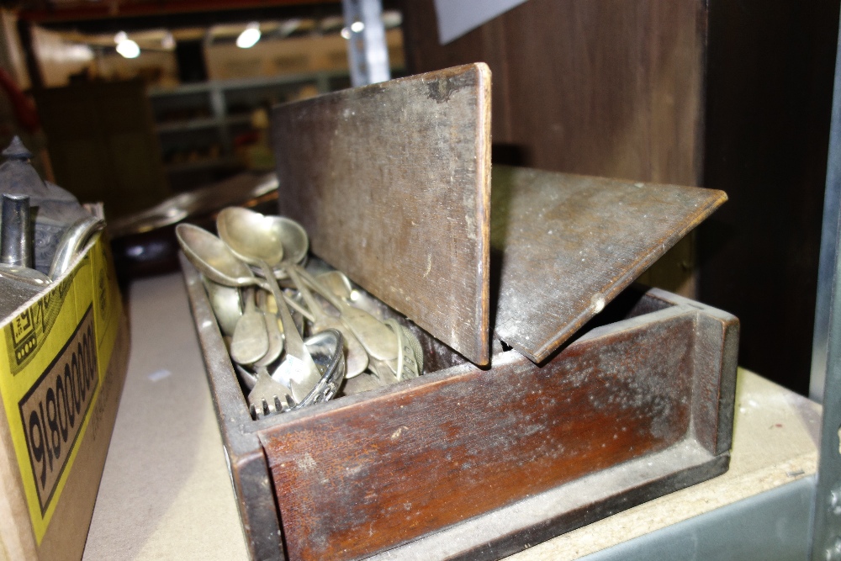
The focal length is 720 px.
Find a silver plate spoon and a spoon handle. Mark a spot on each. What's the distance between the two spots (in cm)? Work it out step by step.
Silver plate spoon: at (268, 256), depth ≈ 58.4 cm
Spoon handle: at (292, 334), depth ≈ 44.9 cm
Difference across the image ≈ 6.9 cm
Depth difference = 58.4 - 44.9 = 13.5 cm
Straight-line distance = sqrt(difference across the image^2 + depth difference^2) = sqrt(6.9^2 + 13.5^2) = 15.2 cm
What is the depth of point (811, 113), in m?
0.48
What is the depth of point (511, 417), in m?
0.36
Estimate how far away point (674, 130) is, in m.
0.48
